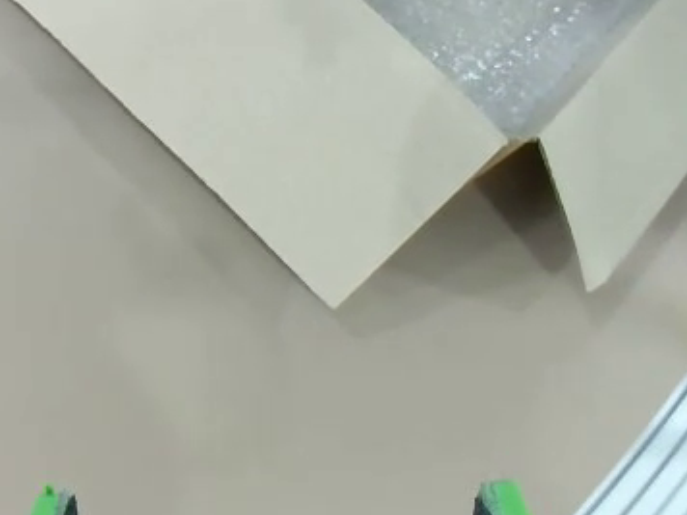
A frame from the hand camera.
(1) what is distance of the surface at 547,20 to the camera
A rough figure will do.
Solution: Approximately 18 inches
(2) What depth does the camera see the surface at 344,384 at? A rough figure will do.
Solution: Approximately 16 inches
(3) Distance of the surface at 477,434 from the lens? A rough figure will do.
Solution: Approximately 16 inches
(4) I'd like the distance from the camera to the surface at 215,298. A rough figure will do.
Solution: Approximately 16 inches
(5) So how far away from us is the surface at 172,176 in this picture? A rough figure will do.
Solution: Approximately 16 inches
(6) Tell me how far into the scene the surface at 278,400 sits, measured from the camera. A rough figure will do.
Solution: Approximately 16 inches
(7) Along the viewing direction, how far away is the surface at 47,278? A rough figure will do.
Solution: Approximately 15 inches
